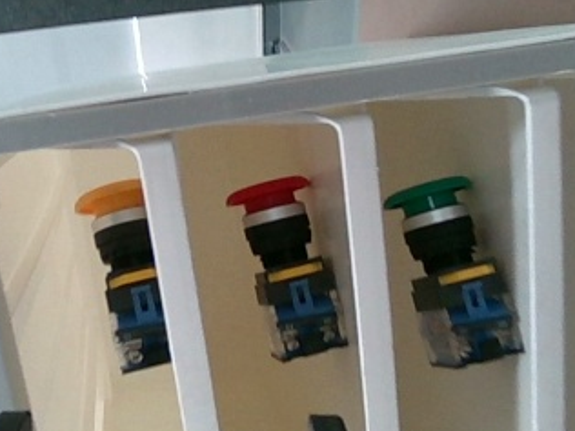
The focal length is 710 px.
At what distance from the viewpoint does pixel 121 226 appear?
0.285 metres

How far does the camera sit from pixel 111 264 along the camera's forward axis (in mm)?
288

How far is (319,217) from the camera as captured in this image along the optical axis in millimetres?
305

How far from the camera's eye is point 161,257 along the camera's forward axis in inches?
8.93

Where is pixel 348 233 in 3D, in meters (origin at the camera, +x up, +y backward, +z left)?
(-0.006, -0.247, -0.020)

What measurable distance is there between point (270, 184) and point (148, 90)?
0.334ft

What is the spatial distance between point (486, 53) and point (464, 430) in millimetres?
193

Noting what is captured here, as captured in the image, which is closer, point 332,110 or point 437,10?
point 332,110

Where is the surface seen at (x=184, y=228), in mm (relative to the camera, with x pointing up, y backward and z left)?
(-4, -226, 33)

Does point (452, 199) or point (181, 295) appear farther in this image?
point (452, 199)

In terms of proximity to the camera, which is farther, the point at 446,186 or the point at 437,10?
the point at 437,10

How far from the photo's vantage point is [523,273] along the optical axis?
0.280 metres

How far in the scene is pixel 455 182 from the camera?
0.304 meters

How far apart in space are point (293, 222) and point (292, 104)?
95mm

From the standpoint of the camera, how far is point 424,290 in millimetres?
308

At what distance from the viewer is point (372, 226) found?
0.802ft

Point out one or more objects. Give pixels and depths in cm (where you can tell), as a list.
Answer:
- drawer (224, 308)
- button (119, 260): 28.6 cm

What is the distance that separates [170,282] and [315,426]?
0.092 meters
